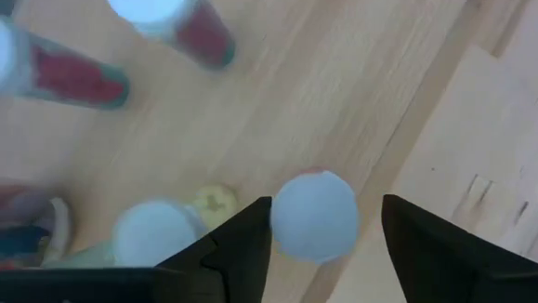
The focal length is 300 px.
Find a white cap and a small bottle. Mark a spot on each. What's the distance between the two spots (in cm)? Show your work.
White cap: pixel (152, 6), depth ≈ 8.8 cm
Small bottle: pixel (45, 72), depth ≈ 10.3 cm
Difference across the image ≈ 4.7 cm
Depth difference = 10.3 − 8.8 = 1.5 cm
Distance = √(difference across the image² + depth difference²) = √(4.7² + 1.5²) = 4.9 cm
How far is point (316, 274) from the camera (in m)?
0.20
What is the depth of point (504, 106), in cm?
19.0
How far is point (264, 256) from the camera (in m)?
0.09
